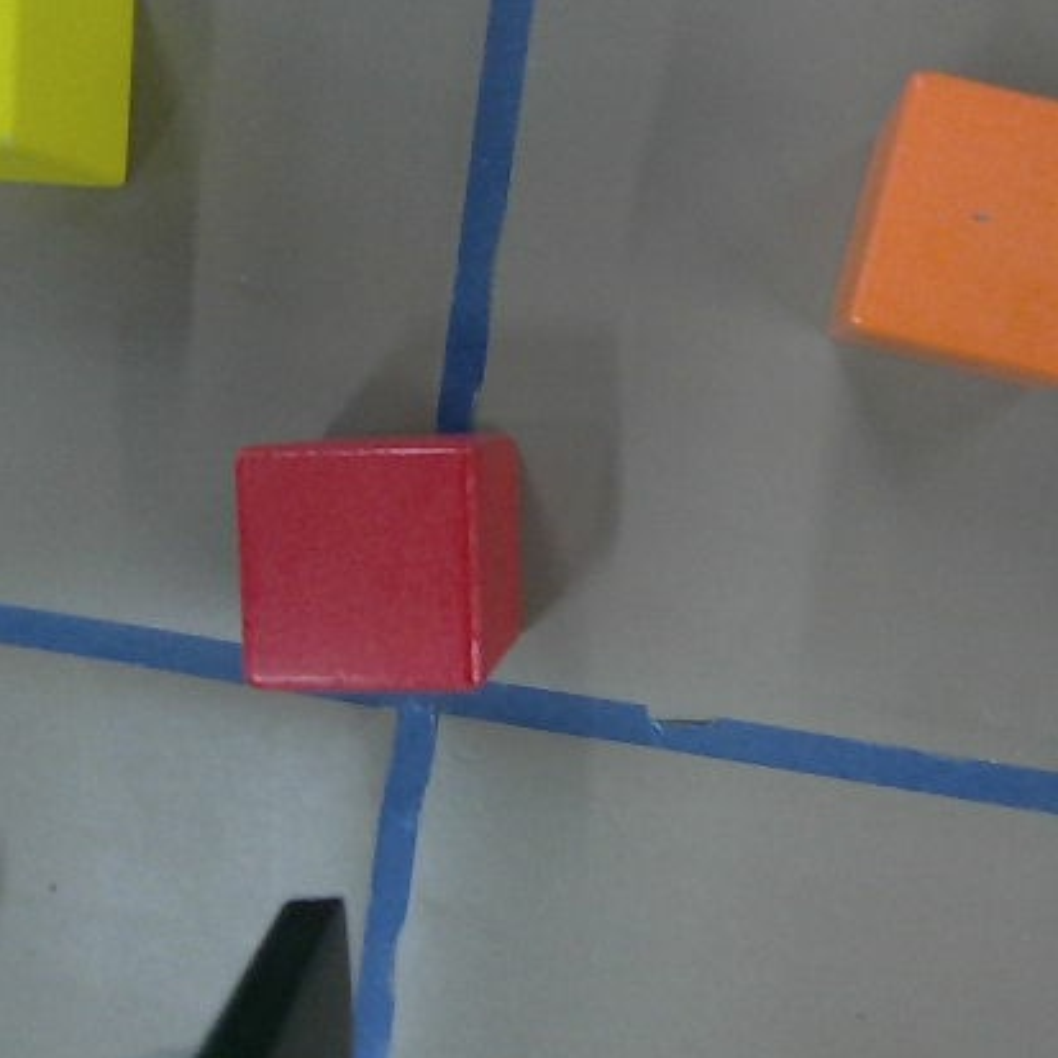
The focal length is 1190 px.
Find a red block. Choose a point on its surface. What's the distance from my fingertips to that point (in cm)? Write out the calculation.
Where the fingertips would meet: at (702, 918), depth ≈ 16.0 cm
Red block: at (380, 541), depth ≈ 23.4 cm
Forward = object depth - fingertip depth = 23.4 - 16.0 = 7.4 cm
Right of the fingertips ≈ -5.8 cm
Down from the fingertips ≈ -4.7 cm
Straight-line distance = √(forward² + right² + down²) = √(7.4² + (-5.8)² + (-4.7)²) = 10.5 cm
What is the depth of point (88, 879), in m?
0.298
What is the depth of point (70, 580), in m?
0.292
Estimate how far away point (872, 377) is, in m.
0.271
